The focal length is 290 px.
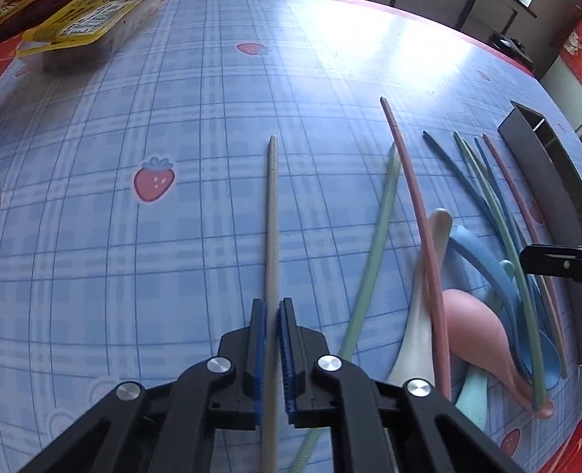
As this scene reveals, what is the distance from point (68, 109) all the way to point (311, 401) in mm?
246

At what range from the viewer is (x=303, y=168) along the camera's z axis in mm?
167

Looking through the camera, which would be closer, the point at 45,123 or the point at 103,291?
the point at 103,291

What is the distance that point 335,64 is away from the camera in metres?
0.226

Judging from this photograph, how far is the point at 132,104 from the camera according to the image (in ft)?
0.552

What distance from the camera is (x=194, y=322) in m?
0.121

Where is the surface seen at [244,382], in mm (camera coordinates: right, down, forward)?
(-12, 40, 71)

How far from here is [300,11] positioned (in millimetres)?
276

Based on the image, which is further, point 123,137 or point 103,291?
point 123,137

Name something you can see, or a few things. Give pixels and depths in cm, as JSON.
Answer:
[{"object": "blue plaid cloth", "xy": [128, 266], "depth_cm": 12.5}, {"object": "beige chopstick", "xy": [271, 219], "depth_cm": 14.9}]

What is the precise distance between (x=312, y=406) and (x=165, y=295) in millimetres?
89

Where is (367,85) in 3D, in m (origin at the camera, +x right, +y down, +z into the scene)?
(0.068, -0.130, 0.220)

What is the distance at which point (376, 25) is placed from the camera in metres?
0.298

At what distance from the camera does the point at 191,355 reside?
0.115 meters

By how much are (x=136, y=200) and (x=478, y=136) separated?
0.296m

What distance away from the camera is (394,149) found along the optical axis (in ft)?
0.620

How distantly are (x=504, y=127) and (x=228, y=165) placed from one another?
296 mm

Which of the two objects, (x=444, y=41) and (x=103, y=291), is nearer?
(x=103, y=291)
